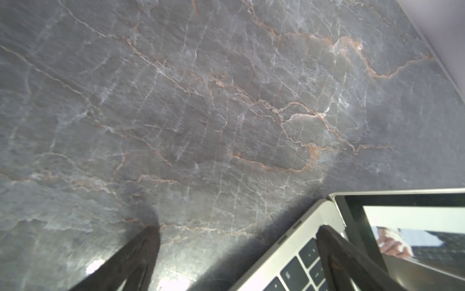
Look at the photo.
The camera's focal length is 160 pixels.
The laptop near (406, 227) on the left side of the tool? No.
